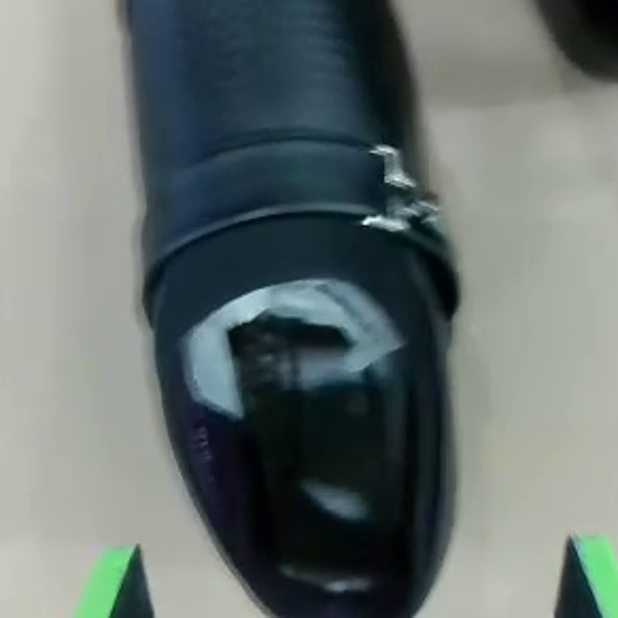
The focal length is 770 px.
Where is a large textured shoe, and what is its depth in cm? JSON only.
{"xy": [298, 264], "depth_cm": 16.7}
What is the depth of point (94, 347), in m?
0.269
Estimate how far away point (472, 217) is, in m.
0.260
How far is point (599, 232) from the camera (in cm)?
26.1
